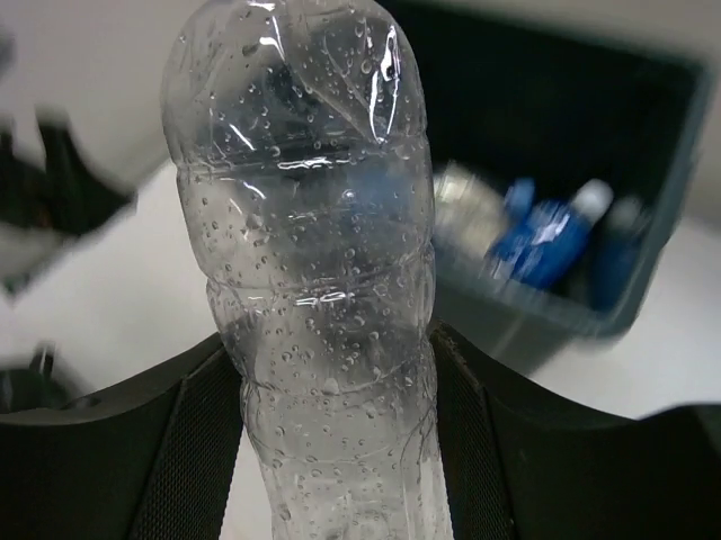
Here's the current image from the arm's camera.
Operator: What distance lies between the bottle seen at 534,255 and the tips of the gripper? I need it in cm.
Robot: Distance from the claw tips to the bottle seen at 534,255 is estimated at 30.1 cm.
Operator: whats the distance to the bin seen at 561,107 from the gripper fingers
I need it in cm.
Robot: The bin seen at 561,107 is located 34.7 cm from the end effector's fingertips.
